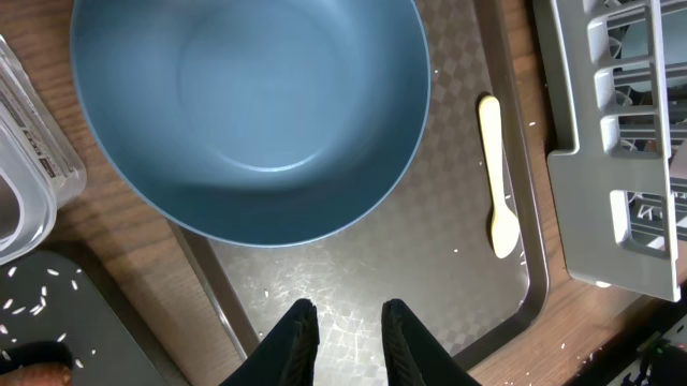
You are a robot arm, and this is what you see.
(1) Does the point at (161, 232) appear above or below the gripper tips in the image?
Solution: above
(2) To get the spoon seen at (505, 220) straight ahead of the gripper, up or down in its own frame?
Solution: down
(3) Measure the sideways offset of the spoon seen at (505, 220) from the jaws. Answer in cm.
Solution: right: 15.4
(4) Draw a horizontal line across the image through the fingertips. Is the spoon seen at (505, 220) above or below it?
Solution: above
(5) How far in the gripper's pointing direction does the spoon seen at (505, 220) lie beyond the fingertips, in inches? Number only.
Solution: 8.7
